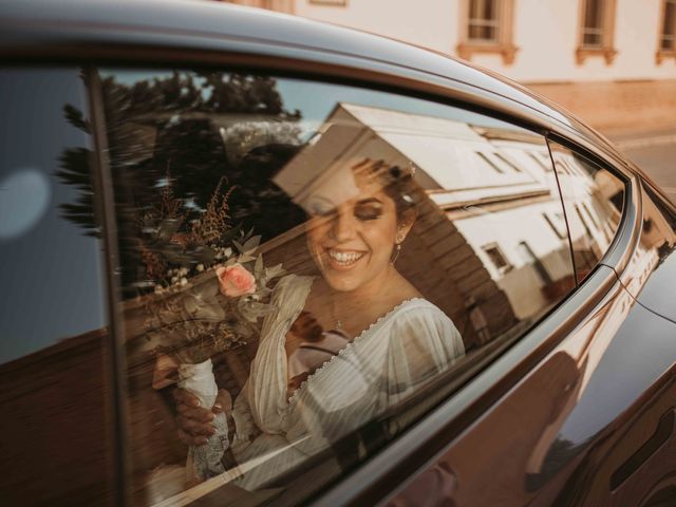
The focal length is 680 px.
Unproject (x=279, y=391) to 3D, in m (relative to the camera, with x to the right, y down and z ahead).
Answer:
(-0.09, 0.21, 1.03)

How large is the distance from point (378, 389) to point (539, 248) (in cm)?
51

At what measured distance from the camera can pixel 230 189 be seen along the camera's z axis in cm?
100

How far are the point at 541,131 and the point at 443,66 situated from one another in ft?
1.03

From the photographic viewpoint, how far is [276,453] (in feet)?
3.17

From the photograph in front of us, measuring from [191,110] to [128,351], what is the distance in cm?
33

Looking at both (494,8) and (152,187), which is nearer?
(152,187)

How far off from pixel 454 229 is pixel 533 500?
48 centimetres

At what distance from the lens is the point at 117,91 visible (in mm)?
799

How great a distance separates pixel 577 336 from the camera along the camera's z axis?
1.26 metres

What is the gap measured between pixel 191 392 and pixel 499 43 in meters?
12.7

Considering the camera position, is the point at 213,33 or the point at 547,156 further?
the point at 547,156

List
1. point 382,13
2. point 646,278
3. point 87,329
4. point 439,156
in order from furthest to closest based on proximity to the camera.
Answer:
point 382,13
point 646,278
point 439,156
point 87,329

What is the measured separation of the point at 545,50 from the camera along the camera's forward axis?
13344 millimetres

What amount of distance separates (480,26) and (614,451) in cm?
1218

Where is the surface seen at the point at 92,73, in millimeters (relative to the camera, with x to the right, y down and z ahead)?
(-276, -202, 763)

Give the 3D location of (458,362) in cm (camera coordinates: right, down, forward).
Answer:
(20, 18, 115)

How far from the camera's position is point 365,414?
102 centimetres

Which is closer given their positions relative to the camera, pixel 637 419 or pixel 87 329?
pixel 87 329

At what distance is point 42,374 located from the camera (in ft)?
2.42

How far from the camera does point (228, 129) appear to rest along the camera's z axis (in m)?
0.98

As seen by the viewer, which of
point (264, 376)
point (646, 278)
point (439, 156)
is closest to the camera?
point (264, 376)

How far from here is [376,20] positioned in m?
10.7
